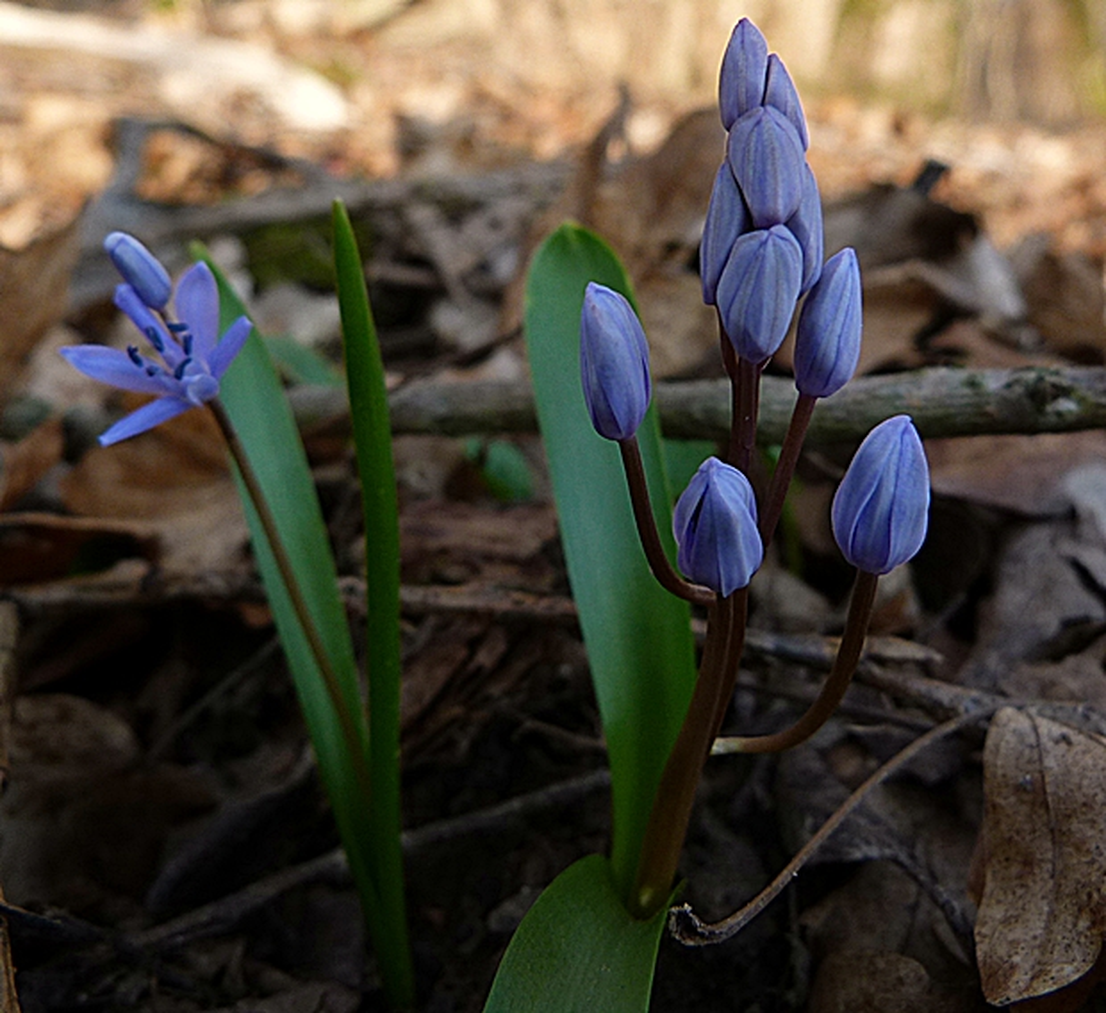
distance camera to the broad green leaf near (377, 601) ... 13cm
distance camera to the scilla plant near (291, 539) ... 14cm
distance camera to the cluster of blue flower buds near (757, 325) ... 11cm
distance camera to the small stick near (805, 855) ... 12cm
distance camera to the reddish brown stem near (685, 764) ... 12cm
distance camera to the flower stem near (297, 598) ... 13cm
